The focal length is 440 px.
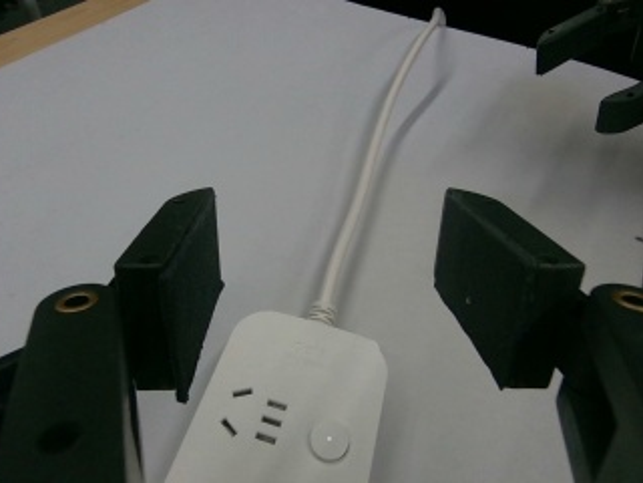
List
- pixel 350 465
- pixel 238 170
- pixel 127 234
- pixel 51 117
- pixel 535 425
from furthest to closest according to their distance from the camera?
1. pixel 51 117
2. pixel 238 170
3. pixel 127 234
4. pixel 535 425
5. pixel 350 465

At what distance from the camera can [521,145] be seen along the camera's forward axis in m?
0.339

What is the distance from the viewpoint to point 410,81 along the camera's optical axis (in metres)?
0.392

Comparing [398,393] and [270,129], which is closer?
[398,393]

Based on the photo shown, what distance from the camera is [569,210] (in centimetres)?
29.5

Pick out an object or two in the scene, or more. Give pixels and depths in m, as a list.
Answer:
- white power strip [282, 413]: 0.166 m

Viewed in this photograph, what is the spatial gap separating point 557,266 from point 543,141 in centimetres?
30.9

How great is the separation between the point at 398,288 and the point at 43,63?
1.234ft

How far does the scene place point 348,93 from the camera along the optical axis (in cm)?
37.4

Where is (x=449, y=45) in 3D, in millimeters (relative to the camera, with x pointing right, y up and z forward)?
(127, 196, 442)

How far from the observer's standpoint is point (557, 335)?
0.081 m

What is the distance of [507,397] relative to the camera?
209 millimetres

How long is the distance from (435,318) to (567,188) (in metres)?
0.155

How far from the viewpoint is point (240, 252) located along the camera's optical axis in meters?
0.255

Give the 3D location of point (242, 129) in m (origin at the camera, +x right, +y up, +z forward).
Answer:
(-0.061, 0.086, 0.333)

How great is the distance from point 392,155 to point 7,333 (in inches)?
10.31

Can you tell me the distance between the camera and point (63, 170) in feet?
0.958

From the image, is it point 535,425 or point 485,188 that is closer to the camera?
point 535,425
